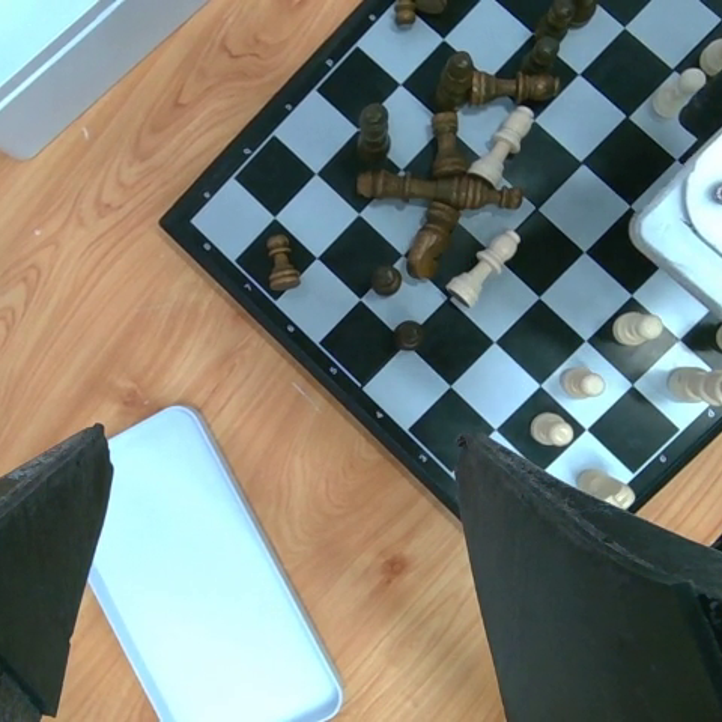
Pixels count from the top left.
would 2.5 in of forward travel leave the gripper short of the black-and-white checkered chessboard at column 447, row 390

Yes

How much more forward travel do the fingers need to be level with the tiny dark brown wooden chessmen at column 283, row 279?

17 cm

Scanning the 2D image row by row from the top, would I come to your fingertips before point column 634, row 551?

Yes

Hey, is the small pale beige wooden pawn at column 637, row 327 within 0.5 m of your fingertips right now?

Yes

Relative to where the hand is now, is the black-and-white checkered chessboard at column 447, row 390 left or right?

Right

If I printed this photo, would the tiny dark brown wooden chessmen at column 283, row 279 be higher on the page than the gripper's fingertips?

Yes

